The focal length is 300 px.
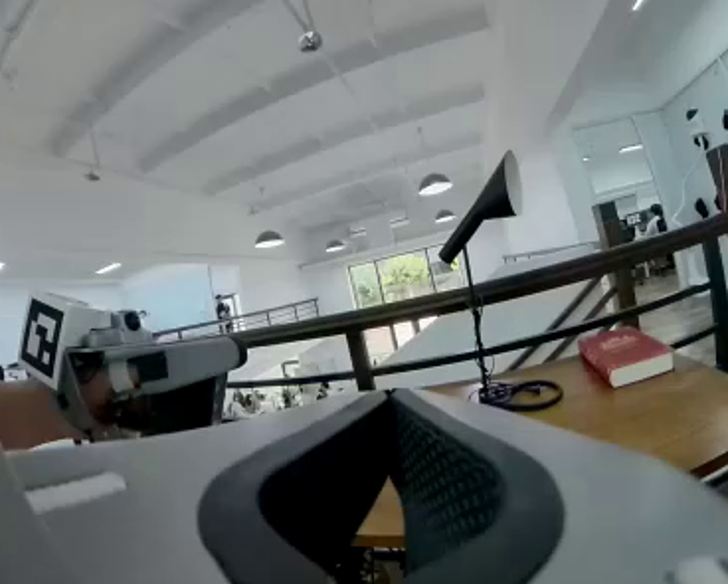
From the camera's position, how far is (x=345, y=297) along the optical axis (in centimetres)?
808.0

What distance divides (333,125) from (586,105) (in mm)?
4002

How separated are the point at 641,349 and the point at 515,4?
337.6cm

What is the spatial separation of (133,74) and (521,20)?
4331mm

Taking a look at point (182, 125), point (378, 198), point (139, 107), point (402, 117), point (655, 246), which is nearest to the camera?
point (655, 246)

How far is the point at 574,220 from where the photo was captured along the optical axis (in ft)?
10.221

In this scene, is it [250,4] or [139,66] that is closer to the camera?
[250,4]

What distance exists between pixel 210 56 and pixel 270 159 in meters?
2.696

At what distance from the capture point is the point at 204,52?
253.4cm

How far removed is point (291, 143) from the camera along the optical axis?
500.7cm

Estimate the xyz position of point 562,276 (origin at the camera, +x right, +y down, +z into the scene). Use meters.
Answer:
(0.737, -0.039, 0.982)

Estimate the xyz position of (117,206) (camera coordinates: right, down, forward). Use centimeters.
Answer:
(-459.5, -138.8, 462.0)

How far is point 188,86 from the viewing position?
9.829 feet

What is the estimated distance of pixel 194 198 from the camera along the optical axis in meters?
5.822

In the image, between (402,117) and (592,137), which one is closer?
(592,137)

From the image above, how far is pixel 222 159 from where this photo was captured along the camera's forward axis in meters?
4.964

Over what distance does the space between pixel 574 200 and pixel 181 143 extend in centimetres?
590.5

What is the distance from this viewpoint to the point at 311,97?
12.457 feet

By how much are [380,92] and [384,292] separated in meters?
4.955

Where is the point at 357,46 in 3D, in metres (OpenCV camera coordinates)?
(-0.145, -3.030, 2.998)

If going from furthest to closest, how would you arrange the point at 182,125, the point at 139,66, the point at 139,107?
1. the point at 182,125
2. the point at 139,107
3. the point at 139,66

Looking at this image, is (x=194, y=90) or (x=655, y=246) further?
(x=194, y=90)

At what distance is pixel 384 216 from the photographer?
7.453 m
